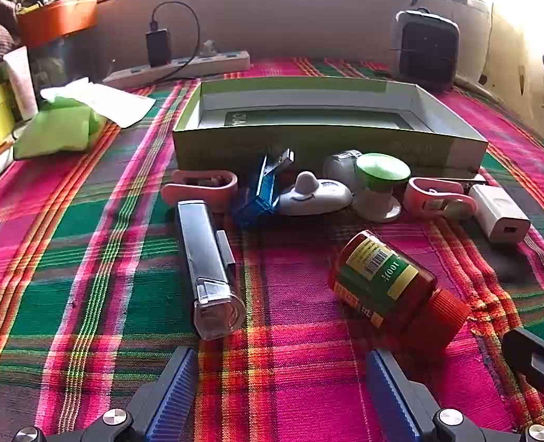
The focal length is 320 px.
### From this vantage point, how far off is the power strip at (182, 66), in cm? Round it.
49

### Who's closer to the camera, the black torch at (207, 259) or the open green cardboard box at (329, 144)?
black torch

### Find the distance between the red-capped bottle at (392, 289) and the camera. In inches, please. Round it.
4

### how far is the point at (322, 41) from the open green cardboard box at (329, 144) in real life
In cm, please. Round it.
54

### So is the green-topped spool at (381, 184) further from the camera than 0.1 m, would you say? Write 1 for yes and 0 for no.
1

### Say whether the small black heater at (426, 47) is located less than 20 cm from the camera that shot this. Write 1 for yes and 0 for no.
0

